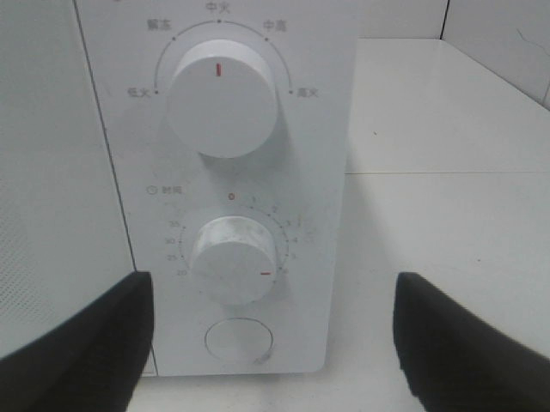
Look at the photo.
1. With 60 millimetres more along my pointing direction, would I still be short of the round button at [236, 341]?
yes
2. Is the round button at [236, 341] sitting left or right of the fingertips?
left
